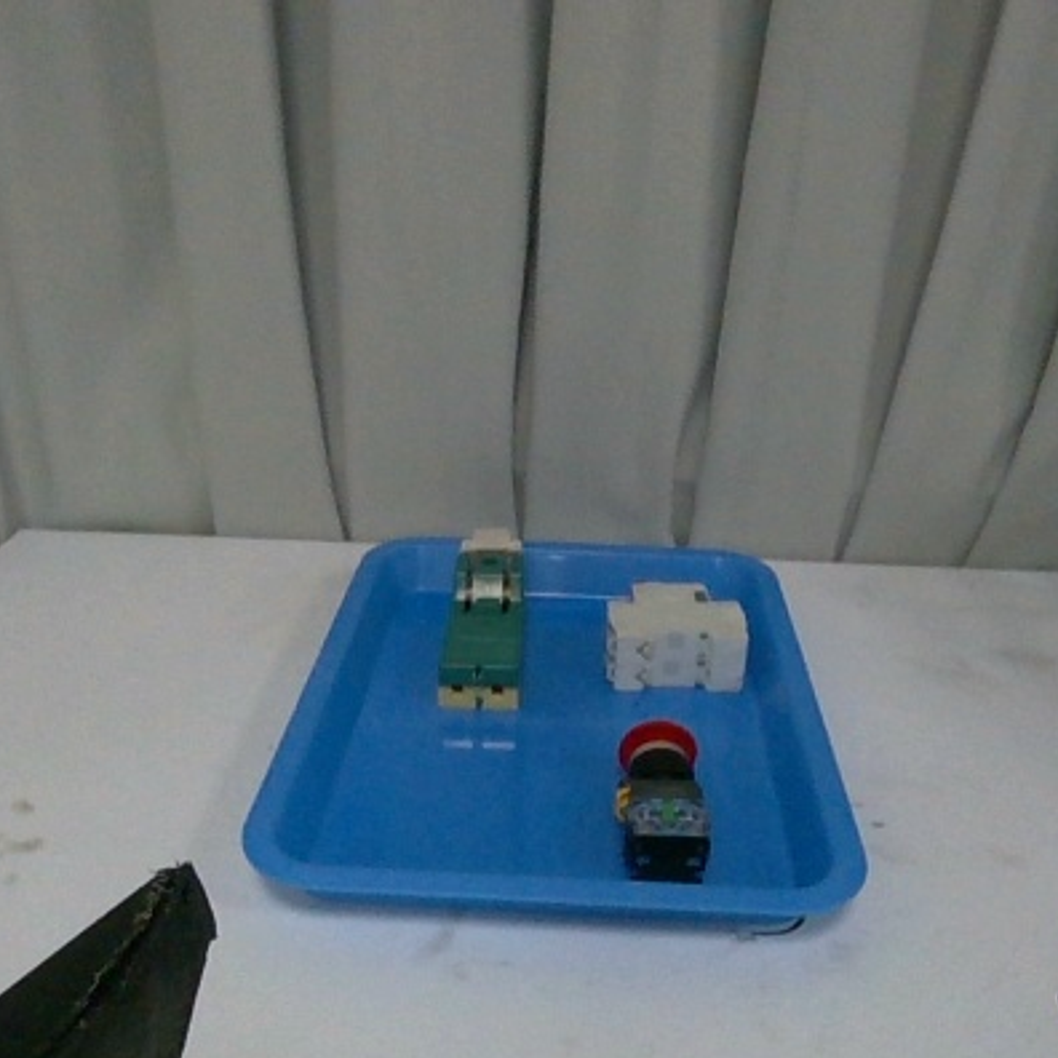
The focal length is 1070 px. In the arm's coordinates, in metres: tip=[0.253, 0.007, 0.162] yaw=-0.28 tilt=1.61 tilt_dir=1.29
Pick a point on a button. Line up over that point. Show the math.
Button: at (663, 800)
Spot straight below the gripper: below the picture
Offset right in the picture: about 0.060 m
Offset up in the picture: about 0.304 m
Picture right, in the arm's axes = (cos(yaw), sin(yaw)) = (cos(-0.28), sin(-0.28)) = (0.961, -0.276)
Picture up, in the arm's axes = (-sin(yaw), cos(yaw)) = (0.276, 0.961)
Move = offset right * picture right + offset up * picture up = 0.060 * (0.961, -0.276) + 0.304 * (0.276, 0.961) = (0.142, 0.276) m
Goal = tip + move = (0.253, 0.007) + (0.142, 0.276) = (0.395, 0.283) m
Distance to move = sqrt(0.142^2 + 0.276^2) = 0.310 m
Lined up already (within 0.02 m)? 0.310 >= 0.02, so no
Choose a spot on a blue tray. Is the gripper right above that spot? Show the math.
Blue tray: at (394, 800)
Spot straight below the gripper: below the picture
Offset right in the picture: about -0.063 m
Offset up in the picture: about 0.347 m
Picture right, in the arm's axes = (cos(yaw), sin(yaw)) = (cos(-0.28), sin(-0.28)) = (0.961, -0.276)
Picture up, in the arm's axes = (-sin(yaw), cos(yaw)) = (0.276, 0.961)
Move = offset right * picture right + offset up * picture up = -0.063 * (0.961, -0.276) + 0.347 * (0.276, 0.961) = (0.035, 0.351) m
Goal = tip + move = (0.253, 0.007) + (0.035, 0.351) = (0.288, 0.358) m
Distance to move = sqrt(0.035^2 + 0.351^2) = 0.353 m
Lined up (within 0.02 m)? 0.353 >= 0.02, so no
